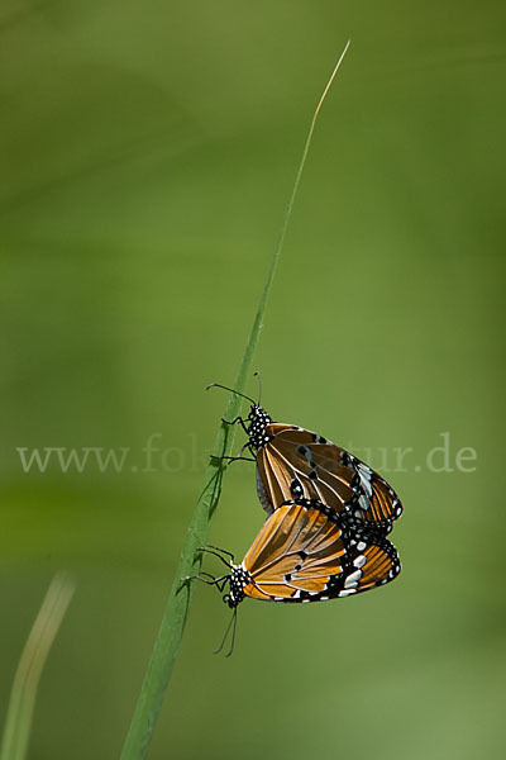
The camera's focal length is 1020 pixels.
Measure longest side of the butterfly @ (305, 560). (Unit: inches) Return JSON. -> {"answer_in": 2.0}
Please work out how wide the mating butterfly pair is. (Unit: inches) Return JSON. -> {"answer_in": 1.9}
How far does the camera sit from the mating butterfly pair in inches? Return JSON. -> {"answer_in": 9.9}
